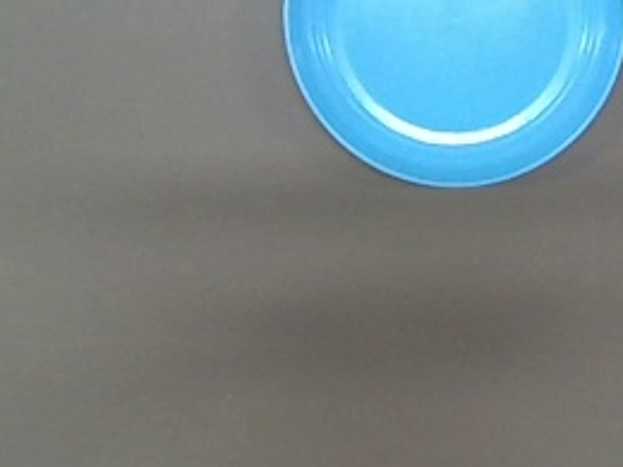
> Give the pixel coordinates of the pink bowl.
Can't see any pink bowl
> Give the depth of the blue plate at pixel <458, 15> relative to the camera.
About 53.6cm
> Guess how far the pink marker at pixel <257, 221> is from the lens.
No pink marker in view
